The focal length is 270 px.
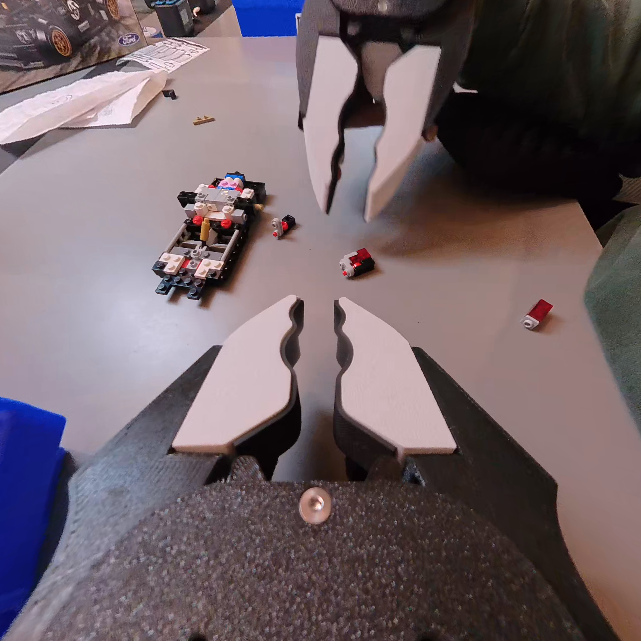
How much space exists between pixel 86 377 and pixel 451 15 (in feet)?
0.951

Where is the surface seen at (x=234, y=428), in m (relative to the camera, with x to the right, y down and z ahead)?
(-0.021, 0.026, 0.066)

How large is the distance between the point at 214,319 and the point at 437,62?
200 millimetres

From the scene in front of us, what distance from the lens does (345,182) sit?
25.7 centimetres

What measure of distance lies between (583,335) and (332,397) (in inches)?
6.45

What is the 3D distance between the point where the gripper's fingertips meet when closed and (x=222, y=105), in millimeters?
355

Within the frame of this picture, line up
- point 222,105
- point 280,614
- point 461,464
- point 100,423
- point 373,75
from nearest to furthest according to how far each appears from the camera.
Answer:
point 280,614
point 461,464
point 100,423
point 373,75
point 222,105

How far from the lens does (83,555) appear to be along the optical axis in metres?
0.045

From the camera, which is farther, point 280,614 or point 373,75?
point 373,75

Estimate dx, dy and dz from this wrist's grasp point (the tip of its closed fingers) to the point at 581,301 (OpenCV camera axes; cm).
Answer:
(17.8, -0.3, 3.9)

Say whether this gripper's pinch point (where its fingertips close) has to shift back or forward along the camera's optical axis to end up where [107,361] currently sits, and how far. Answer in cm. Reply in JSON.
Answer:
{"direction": "forward", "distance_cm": 2.8}

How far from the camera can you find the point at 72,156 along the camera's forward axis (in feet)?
0.969

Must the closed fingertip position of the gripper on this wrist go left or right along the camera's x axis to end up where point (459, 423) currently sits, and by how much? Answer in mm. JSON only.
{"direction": "right", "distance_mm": 37}

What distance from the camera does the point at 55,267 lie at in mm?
214

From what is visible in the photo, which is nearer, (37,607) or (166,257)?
(37,607)

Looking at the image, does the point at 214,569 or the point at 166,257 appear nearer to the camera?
the point at 214,569

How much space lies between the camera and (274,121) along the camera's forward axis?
31.9 cm

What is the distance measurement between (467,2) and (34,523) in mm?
311

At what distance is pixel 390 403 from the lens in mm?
73

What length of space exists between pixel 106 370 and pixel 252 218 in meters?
0.152

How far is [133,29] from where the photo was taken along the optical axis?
1.413 ft

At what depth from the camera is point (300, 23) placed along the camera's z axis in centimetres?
15.6

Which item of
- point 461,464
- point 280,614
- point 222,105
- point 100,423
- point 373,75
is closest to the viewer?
point 280,614

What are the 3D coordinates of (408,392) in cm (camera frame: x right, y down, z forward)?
(2.5, 2.1, 7.7)

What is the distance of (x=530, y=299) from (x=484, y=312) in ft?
0.115

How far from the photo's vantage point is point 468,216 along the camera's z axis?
0.746 feet

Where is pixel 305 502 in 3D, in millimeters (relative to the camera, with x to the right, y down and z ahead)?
(-3, 34, 50)
